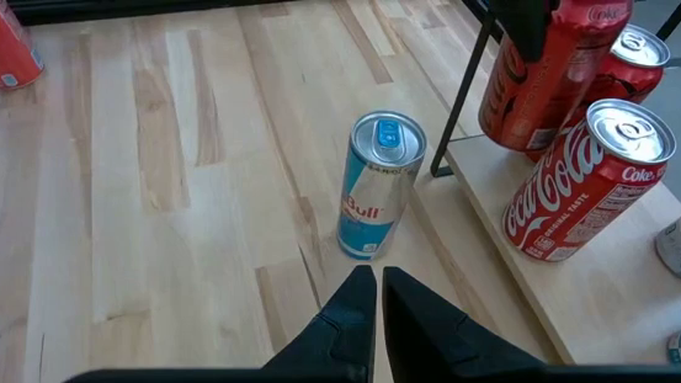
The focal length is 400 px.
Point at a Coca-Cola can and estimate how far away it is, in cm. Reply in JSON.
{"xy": [585, 179], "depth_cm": 24.8}
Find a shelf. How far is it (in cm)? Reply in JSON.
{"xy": [597, 296], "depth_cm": 31.7}
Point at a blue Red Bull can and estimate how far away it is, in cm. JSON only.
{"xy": [376, 185], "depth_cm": 27.3}
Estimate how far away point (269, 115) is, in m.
0.456
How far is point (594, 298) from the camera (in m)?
0.315
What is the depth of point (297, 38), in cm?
54.0
